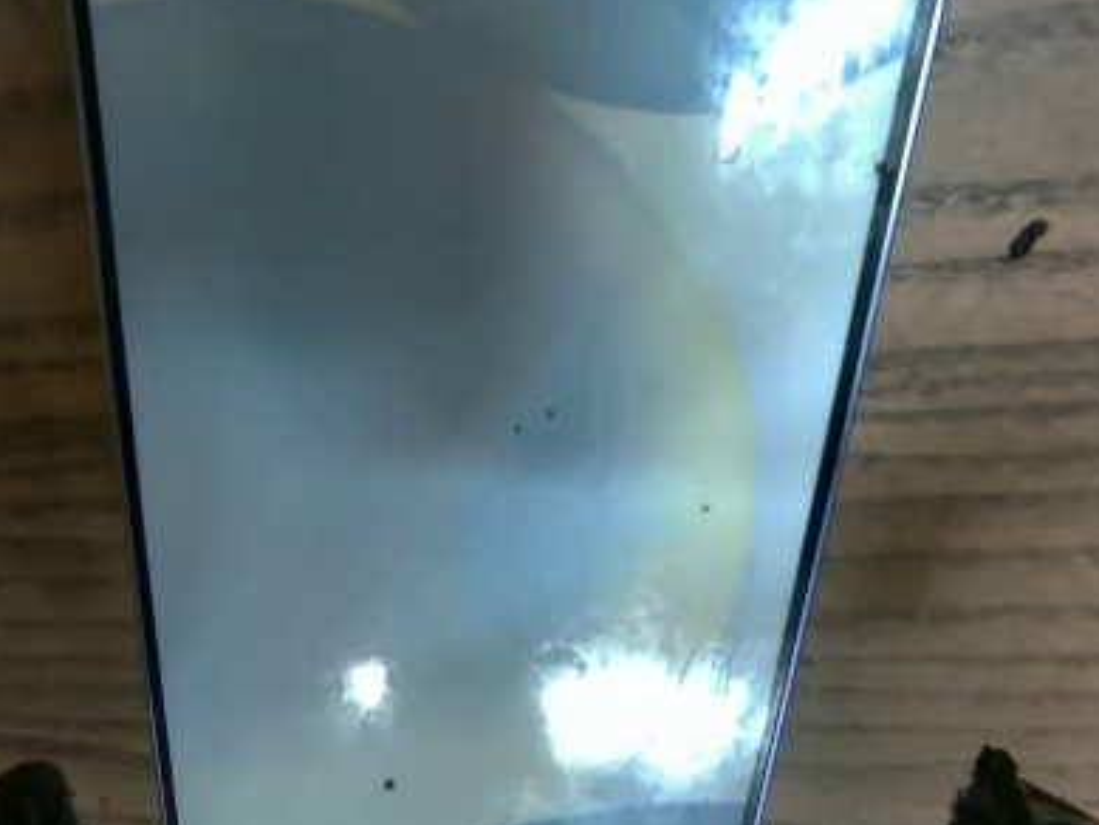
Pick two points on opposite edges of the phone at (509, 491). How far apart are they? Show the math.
Physical span ≈ 7.5 cm
Edges: (128, 491), (834, 491)
Span in pixels = 834 - 128 = 706 px
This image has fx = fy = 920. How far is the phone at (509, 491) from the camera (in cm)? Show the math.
Depth = focal length · physical span / span in pixels = 920 · 7.5 / 706 = 9.8 cm
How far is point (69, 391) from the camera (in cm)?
10.1
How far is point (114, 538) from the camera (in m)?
0.109
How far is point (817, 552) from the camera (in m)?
0.099
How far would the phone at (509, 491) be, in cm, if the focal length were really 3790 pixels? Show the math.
Depth = focal length · physical span / span in pixels = 3790 · 7.5 / 706 = 40.3 cm
